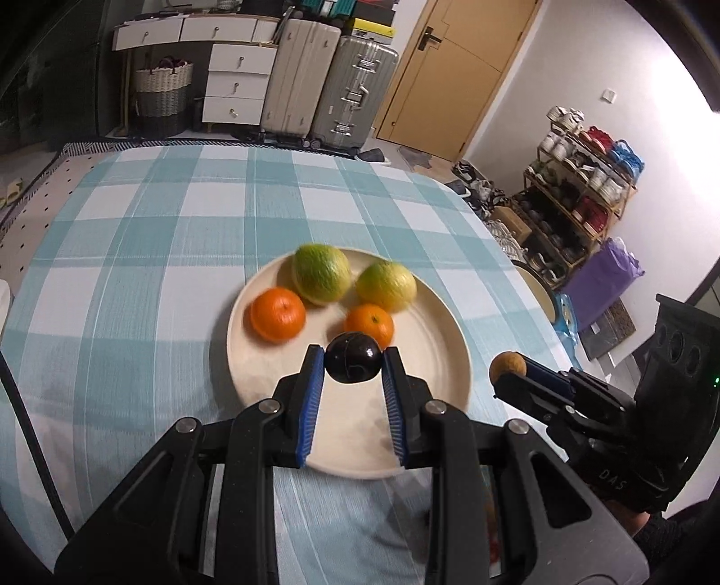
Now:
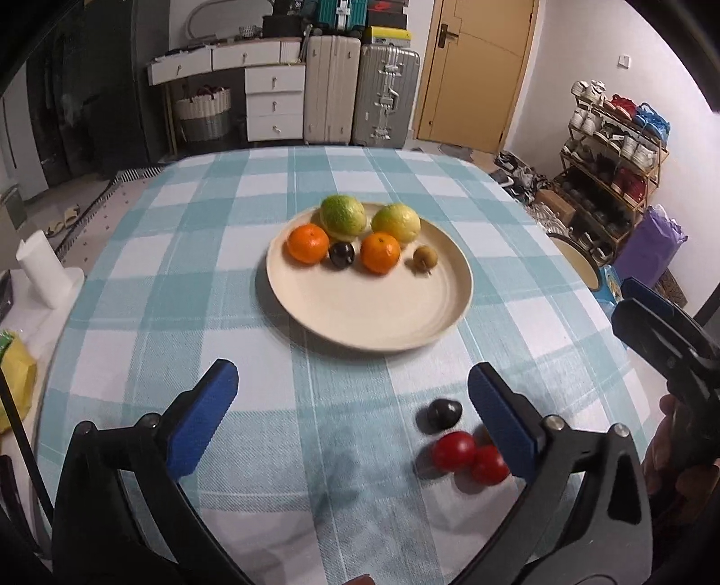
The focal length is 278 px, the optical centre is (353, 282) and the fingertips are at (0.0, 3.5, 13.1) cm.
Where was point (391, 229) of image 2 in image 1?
[384, 299]
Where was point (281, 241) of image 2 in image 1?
[242, 307]
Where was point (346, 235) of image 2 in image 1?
[327, 301]
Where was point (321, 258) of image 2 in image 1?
[295, 333]
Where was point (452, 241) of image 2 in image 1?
[445, 307]
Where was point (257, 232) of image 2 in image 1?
[206, 276]
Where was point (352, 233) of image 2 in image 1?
[334, 299]
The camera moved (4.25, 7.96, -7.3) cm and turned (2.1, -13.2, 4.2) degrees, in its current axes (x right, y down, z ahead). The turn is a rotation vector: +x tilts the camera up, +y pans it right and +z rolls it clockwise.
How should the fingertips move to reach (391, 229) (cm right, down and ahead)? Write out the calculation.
Same point in image 1: (384, 299)
Lens distortion: small
Without the rotation = (384, 299) rotated by (-2.1, 13.2, -4.2) degrees = (454, 306)
Shift in y = 306 - 229 = 77 px
Pixels from centre = 306 - 282 = 24 px
Depth = (focal length · move down - pixels from centre · move ahead) / shift = (278 · 7.96 - 24 · (-7.3)) / 77 = (2212.88 - (-175.2)) / 77 = 2388.08 / 77 = 31.0 cm
Right of the camera = (x - centre x) · depth / focal length = (391 - 353) · 31.0 / 278 = 4.2 cm
Down from the camera = (y - centre y) · depth / focal length = (229 - 282) · 31.0 / 278 = -5.9 cm
From the fingertips = (right, down, depth) - fingertips = (4.2, -5.9, 31.0) - (0.0, 3.5, 13.1) = (4.2, -9.4, 17.9) cm
Would closing now pinch that exact spot? no
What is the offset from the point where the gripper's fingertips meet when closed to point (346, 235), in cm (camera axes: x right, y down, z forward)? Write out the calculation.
Same point in image 1: (327, 301)
Lens distortion: small
Without the rotation = (327, 301) rotated by (-2.1, 13.2, -4.2) degrees = (393, 311)
Shift in y = 311 - 235 = 76 px
Pixels from centre = 311 - 282 = 29 px
Depth = (focal length · move down - pixels from centre · move ahead) / shift = (278 · 7.96 - 29 · (-7.3)) / 76 = (2212.88 - (-211.7)) / 76 = 2424.58 / 76 = 31.9 cm
Right of the camera = (x - centre x) · depth / focal length = (346 - 353) · 31.9 / 278 = -0.8 cm
Down from the camera = (y - centre y) · depth / focal length = (235 - 282) · 31.9 / 278 = -5.4 cm
From the fingertips = (right, down, depth) - fingertips = (-0.8, -5.4, 31.9) - (0.0, 3.5, 13.1) = (-0.8, -8.9, 18.8) cm
Would closing now pinch that exact spot? no
